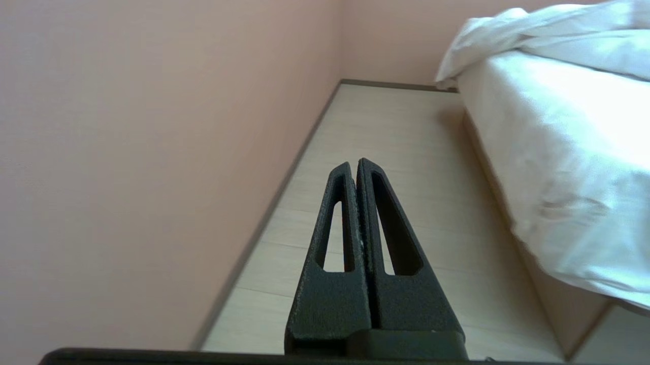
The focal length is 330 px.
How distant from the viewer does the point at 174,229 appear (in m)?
0.640

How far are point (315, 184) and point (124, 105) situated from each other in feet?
3.221

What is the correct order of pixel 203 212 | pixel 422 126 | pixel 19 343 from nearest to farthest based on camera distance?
pixel 19 343 < pixel 203 212 < pixel 422 126

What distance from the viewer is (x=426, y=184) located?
1.449 m

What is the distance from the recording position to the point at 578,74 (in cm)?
86.1

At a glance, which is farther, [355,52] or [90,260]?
[355,52]

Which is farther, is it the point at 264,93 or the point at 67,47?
the point at 264,93

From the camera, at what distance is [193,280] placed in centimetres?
73.6

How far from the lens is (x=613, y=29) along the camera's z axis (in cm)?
89.7

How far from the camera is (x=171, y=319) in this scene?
0.667 m

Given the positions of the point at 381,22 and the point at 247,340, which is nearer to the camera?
the point at 247,340

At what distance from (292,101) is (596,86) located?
975mm

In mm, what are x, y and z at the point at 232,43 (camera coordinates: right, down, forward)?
(-222, -342, 777)

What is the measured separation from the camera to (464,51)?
1.339m

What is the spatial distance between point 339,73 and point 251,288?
200.2cm

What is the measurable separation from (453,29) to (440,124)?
0.847 metres

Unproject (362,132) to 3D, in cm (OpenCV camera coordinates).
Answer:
(20.8, -31.9, 190.3)

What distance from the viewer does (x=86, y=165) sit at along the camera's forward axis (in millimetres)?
422

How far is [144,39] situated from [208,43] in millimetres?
193

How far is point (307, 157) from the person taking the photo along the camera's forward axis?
161.6 cm

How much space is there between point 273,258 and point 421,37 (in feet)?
6.902

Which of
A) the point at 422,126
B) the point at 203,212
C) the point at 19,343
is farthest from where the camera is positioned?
the point at 422,126

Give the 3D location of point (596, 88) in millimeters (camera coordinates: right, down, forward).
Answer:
(621, -228, 750)
